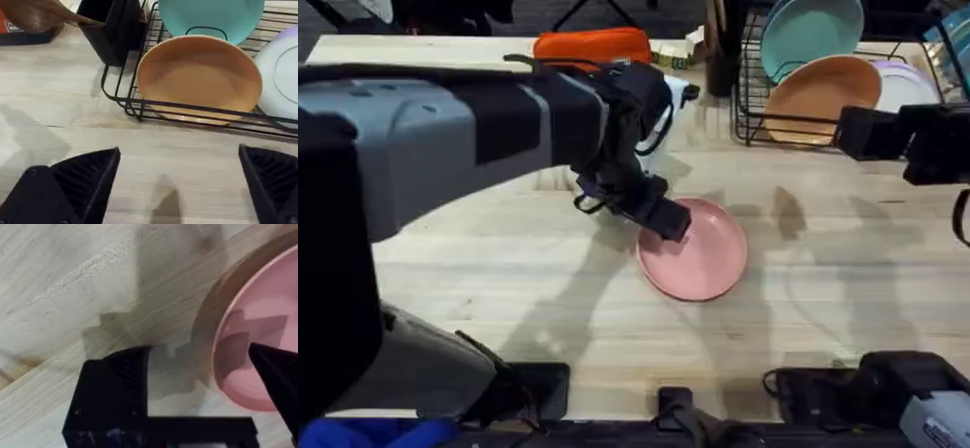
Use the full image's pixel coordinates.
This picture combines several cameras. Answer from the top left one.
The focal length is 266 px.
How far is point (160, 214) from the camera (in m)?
0.397
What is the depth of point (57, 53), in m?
0.534
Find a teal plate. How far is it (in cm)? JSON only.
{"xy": [210, 16], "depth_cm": 48.2}
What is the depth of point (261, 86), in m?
0.358
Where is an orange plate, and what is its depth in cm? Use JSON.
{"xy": [198, 76], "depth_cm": 38.7}
